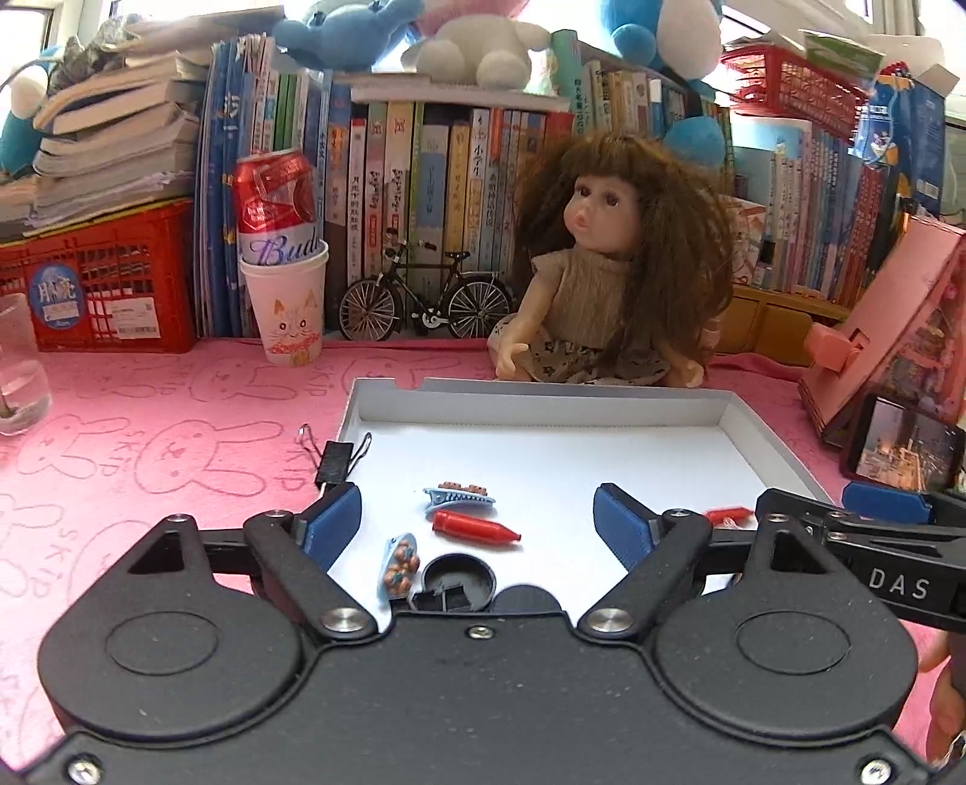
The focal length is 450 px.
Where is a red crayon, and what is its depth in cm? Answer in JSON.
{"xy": [464, 527], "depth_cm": 22.3}
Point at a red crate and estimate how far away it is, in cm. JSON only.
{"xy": [102, 284], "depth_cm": 33.4}
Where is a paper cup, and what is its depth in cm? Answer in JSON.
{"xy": [287, 293], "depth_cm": 33.3}
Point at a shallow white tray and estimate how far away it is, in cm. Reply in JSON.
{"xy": [541, 445], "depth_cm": 30.7}
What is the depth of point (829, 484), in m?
0.290
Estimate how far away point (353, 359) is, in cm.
39.7
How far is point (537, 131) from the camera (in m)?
0.387
